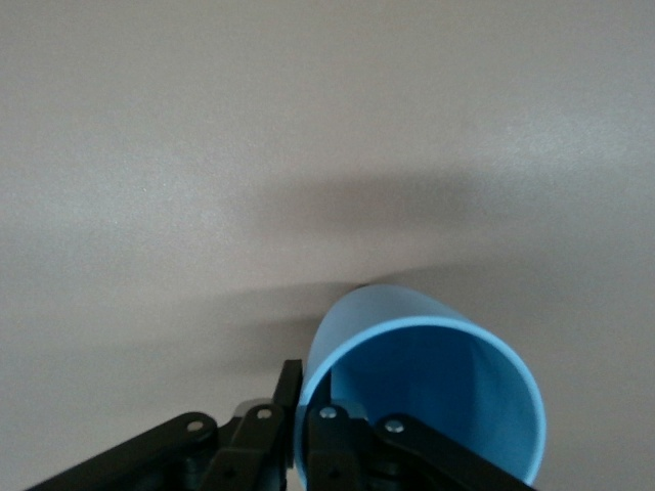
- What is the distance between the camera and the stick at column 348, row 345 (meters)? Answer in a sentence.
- I don't see any stick in this image.
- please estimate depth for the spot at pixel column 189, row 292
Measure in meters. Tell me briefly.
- Somewhere near 0.21 m.
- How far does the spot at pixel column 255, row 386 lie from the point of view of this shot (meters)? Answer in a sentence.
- I'd estimate 0.22 m.
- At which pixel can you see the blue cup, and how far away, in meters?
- column 451, row 390, 0.18 m
